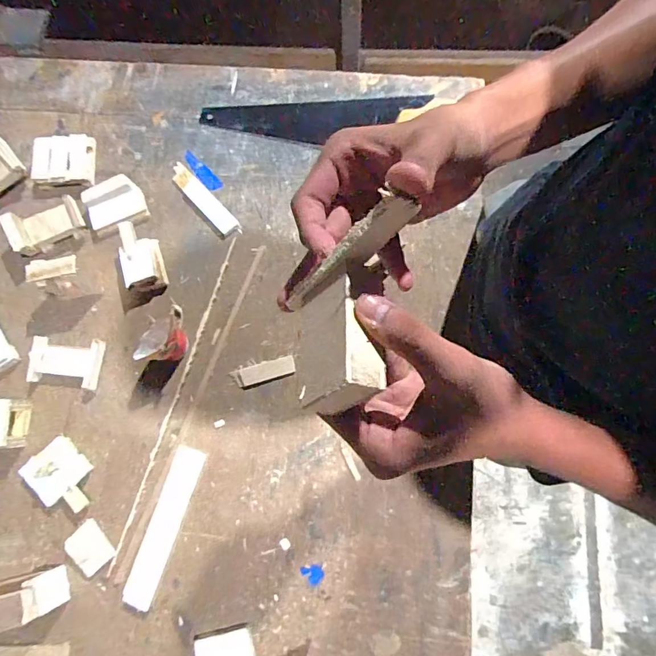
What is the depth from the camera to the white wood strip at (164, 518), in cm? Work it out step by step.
Opposite edges: (194, 448), (133, 609)
Physical size across the view ≈ 22.7 cm
Size in the image = sqrt((194 - 133)^2 + (609 - 448)^2) = 172 px
Focal length ≈ 460 px
Distance from the camera = focal length * physical size / size in the image = 460 * 22.7 / 172 = 60.7 cm
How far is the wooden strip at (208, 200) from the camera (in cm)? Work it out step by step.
Opposite edges: (173, 166), (236, 231)
Physical size across the view ≈ 13.4 cm
Size in the image = sqrt((236 - 173)^2 + (231 - 166)^2) = 91 px
Distance from the camera = focal length * physical size / size in the image = 460 * 13.4 / 91 = 67.7 cm
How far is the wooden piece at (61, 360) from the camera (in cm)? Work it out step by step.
Opposite edges: (28, 355), (102, 366)
Physical size across the view ≈ 10.4 cm
Size in the image = sqrt((102 - 28)^2 + (366 - 355)^2) = 75 px
Distance from the camera = focal length * physical size / size in the image = 460 * 10.4 / 75 = 63.8 cm
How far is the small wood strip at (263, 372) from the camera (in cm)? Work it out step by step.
Opposite edges: (234, 380), (295, 363)
Physical size across the view ≈ 8.7 cm
Size in the image = sqrt((295 - 234)^2 + (380 - 363)^2) = 63 px
Distance from the camera = focal length * physical size / size in the image = 460 * 8.7 / 63 = 63.5 cm
